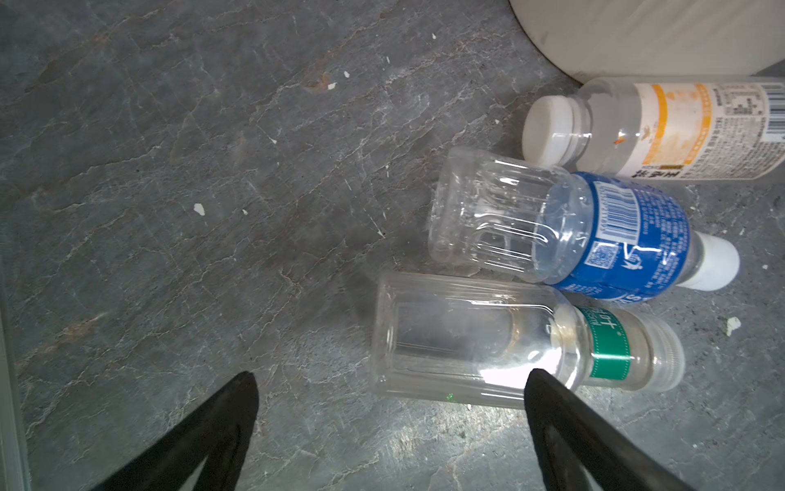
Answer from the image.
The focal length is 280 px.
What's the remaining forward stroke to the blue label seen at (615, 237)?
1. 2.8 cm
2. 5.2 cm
2
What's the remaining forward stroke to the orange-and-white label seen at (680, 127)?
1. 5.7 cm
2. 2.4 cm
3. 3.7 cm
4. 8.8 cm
4
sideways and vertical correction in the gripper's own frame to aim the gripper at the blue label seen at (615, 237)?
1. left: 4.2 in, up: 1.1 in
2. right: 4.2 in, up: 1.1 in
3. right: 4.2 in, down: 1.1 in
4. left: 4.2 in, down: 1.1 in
2
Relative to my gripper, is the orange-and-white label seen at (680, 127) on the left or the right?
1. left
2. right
2
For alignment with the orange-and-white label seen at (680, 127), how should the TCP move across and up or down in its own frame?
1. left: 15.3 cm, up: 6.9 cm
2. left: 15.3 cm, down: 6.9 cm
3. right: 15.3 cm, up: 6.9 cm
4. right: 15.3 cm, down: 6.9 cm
3
